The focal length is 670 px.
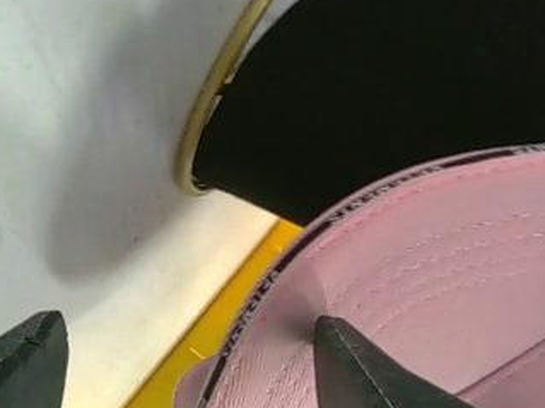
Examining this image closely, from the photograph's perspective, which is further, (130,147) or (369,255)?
(130,147)

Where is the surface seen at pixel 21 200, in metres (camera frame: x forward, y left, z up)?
(0.144, 0.055, 0.001)

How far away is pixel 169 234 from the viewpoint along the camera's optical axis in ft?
0.95

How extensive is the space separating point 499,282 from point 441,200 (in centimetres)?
3.7

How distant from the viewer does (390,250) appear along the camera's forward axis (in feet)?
0.48

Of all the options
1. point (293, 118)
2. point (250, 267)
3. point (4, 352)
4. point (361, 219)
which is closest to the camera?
point (4, 352)

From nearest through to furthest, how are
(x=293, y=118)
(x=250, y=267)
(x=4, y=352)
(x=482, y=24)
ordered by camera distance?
(x=4, y=352)
(x=482, y=24)
(x=293, y=118)
(x=250, y=267)

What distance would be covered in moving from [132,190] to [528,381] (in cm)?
12.7

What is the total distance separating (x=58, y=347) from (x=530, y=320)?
119 millimetres

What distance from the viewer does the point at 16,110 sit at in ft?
0.39

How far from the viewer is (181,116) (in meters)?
0.20

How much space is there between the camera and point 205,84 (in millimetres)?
200

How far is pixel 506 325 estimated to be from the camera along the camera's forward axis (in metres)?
0.18

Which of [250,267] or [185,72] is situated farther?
[250,267]

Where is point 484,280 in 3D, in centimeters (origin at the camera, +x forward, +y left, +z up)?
(16.4, -5.0, -1.9)

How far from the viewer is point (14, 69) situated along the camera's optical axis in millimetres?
111

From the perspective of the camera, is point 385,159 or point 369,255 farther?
point 385,159

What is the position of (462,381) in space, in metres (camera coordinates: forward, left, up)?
(0.189, -0.053, -0.050)

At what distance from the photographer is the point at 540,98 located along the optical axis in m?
0.18

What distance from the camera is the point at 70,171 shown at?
15.7 cm

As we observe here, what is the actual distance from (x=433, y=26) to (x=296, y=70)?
3.8 centimetres

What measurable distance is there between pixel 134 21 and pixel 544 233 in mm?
101
